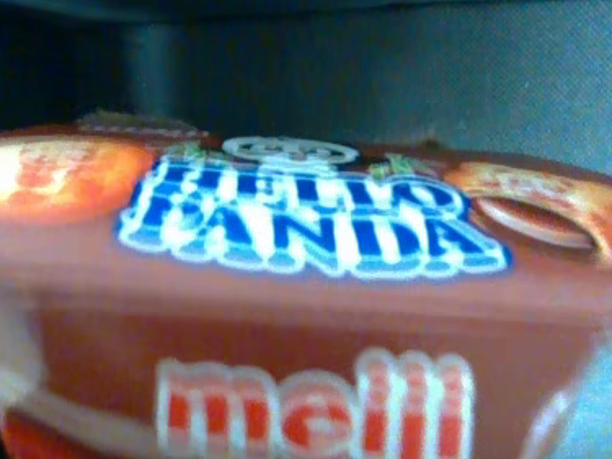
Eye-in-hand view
[request] how do i move the hand so it points straight at the packet, left/right and up/down
I need it in m.
[reply] right by 0.012 m, then up by 0.037 m
[request] Camera distance of the packet, in m?
[reply] around 0.051 m
